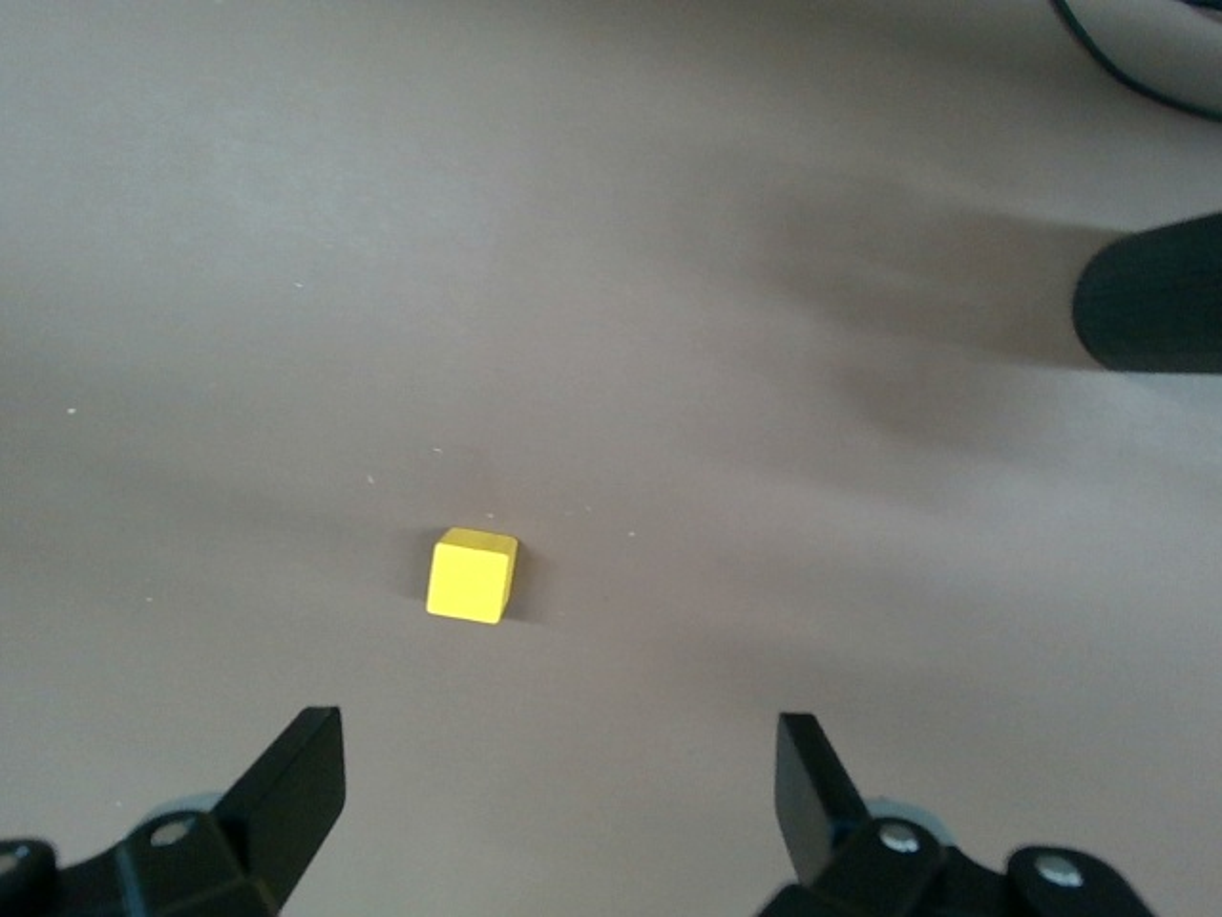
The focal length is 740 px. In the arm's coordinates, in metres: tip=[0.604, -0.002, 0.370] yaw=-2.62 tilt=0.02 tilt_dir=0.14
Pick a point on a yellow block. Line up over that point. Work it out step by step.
Yellow block: pixel (472, 562)
Going straight down, the gripper lands at: (605, 488)
Offset right in the picture: about -0.088 m
Offset up in the picture: about -0.042 m
Picture right, in the arm's axes = (cos(yaw), sin(yaw)) = (cos(-2.62), sin(-2.62)) = (-0.867, -0.498)
Picture up, in the arm's axes = (-sin(yaw), cos(yaw)) = (0.498, -0.867)
Move = offset right * picture right + offset up * picture up = -0.088 * (-0.867, -0.498) + (-0.042) * (0.498, -0.867) = (0.055, 0.080) m
New position = tip + move = (0.604, -0.002) + (0.055, 0.080) = (0.659, 0.078) m
Distance to move = sqrt(0.055^2 + 0.080^2) = 0.097 m
Lined up before moving (within 0.02 m)? 0.097 >= 0.02, so no
